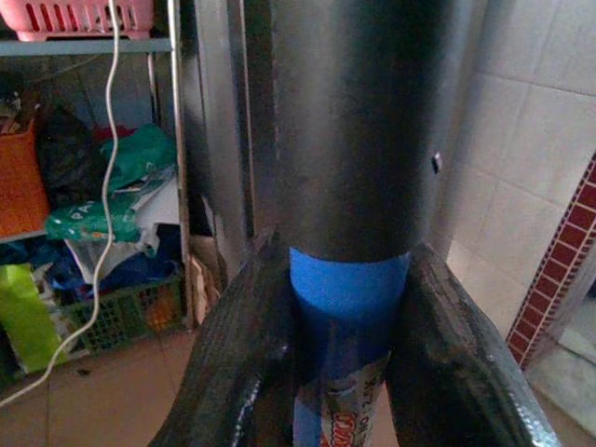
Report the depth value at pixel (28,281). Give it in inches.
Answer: 33.0 in.
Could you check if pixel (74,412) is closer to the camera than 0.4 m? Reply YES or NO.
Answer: NO.
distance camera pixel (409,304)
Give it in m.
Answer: 0.069 m.
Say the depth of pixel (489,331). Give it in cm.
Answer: 6.2 cm.
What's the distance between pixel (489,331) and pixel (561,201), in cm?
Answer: 91.5 cm.
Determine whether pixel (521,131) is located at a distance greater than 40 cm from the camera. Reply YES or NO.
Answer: YES.
